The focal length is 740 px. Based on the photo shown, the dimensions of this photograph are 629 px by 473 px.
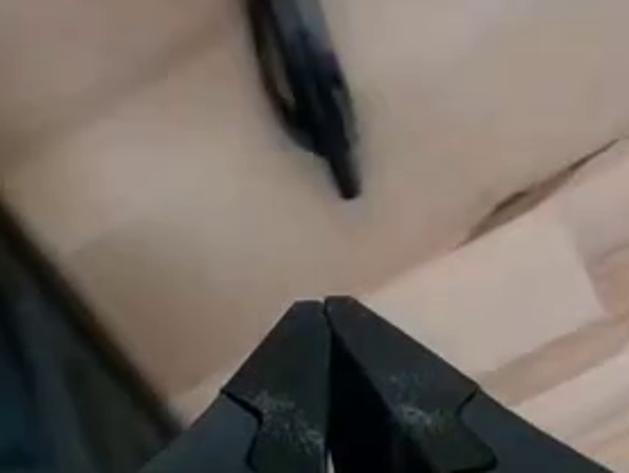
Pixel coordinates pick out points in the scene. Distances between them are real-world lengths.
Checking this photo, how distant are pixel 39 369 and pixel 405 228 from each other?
0.266 ft

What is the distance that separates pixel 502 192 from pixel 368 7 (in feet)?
0.164

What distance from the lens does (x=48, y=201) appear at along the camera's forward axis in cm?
15.0

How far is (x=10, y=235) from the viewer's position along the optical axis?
148 millimetres

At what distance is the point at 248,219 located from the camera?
0.517ft

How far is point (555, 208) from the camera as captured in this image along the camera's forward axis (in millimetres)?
165

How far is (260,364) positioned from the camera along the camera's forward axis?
0.082m

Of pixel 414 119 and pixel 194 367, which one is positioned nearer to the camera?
pixel 414 119

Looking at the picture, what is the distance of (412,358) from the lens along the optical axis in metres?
0.084

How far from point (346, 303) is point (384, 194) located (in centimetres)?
5.7

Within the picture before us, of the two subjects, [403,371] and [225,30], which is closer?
[403,371]

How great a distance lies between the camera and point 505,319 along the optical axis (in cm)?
17.7

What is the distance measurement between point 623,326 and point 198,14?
12.2 centimetres

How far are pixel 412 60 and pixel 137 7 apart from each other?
5.4cm

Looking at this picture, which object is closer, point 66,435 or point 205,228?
point 66,435

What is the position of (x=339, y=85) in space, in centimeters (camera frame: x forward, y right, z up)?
(14.5, 0.5, 3.0)

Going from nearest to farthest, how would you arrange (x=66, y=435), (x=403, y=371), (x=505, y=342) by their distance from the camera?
1. (x=403, y=371)
2. (x=66, y=435)
3. (x=505, y=342)

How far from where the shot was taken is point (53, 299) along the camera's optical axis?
15.2 centimetres

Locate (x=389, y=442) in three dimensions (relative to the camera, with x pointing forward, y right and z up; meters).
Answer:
(0.072, 0.007, -0.019)

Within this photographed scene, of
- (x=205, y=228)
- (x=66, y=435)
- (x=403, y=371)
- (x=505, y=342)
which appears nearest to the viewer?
(x=403, y=371)

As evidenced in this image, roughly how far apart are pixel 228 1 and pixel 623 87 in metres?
0.082

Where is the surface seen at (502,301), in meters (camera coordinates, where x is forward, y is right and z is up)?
(0.175, 0.043, -0.015)

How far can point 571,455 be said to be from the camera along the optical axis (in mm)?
65
